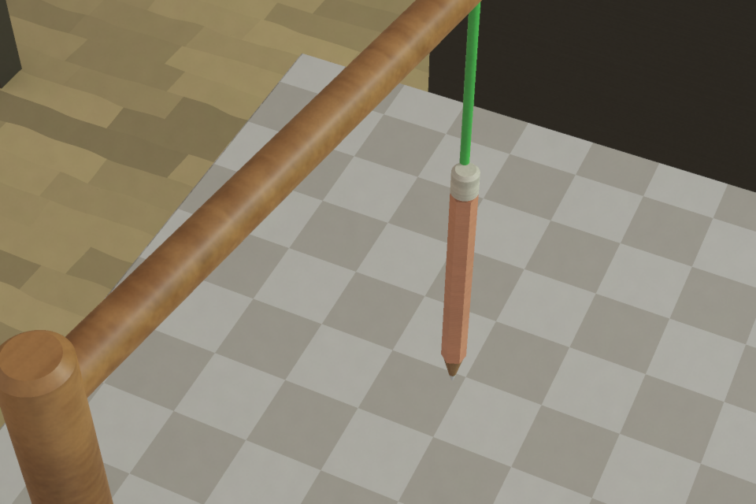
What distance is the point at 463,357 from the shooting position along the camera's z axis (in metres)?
0.428

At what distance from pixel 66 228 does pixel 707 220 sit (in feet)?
4.495

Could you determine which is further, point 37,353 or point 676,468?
point 676,468

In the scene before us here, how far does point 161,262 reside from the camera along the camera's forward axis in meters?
0.263

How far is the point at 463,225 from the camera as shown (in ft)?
1.259

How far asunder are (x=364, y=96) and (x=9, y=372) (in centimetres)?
10.0

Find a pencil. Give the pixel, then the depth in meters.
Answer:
[459, 264], 0.395 meters

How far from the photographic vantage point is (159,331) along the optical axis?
77.4 centimetres

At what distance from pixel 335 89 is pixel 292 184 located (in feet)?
0.082

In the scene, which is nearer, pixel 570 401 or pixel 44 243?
pixel 570 401

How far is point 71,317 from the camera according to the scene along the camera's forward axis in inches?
75.72

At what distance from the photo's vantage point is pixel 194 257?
0.266 metres

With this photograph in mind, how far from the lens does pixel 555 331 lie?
77.5 cm

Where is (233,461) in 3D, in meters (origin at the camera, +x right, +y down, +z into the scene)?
(-0.074, 0.107, 0.716)

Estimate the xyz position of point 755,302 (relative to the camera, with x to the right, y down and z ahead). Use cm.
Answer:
(21.3, 2.8, 79.0)

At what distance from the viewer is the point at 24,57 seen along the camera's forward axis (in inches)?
90.81

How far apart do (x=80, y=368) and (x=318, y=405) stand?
19.53 inches

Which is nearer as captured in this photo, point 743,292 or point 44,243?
point 743,292
